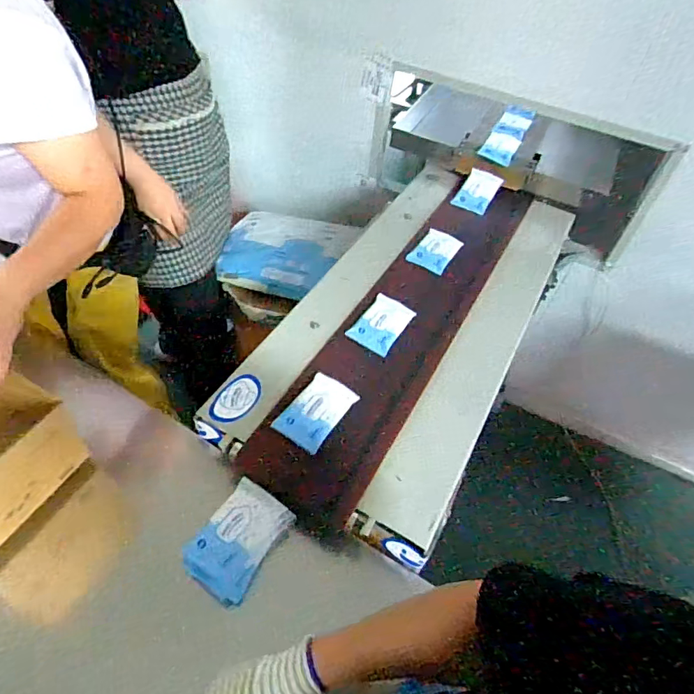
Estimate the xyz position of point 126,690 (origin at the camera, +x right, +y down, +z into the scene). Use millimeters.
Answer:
(-353, 548, 772)

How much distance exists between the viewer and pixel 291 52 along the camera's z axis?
1.585m

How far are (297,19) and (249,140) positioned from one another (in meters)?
0.431

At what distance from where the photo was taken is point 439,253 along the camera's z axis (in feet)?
4.076

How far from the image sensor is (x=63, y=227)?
29.45 inches

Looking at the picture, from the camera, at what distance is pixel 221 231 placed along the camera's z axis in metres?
1.572

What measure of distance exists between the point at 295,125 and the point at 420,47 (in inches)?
19.62

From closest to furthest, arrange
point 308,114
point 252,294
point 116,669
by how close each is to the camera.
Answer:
1. point 116,669
2. point 252,294
3. point 308,114

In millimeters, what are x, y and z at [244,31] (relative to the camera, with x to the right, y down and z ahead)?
(-340, -1040, 1595)

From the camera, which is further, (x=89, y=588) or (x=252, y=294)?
(x=252, y=294)

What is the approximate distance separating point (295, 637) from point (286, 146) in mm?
1552

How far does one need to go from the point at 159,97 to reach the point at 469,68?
3.455 feet

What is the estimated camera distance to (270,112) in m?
1.712

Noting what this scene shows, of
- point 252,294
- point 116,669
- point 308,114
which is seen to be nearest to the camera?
point 116,669

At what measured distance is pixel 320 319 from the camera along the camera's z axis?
1021mm

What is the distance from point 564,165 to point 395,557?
1.463 metres

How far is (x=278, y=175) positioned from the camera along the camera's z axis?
1.816 metres

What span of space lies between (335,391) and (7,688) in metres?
0.681

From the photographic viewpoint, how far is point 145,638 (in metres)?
0.805

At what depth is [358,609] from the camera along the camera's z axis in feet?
2.672

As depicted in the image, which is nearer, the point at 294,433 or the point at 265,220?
the point at 294,433

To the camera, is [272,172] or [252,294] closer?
[252,294]

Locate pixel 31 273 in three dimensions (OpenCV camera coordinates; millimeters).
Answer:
(-477, -111, 730)
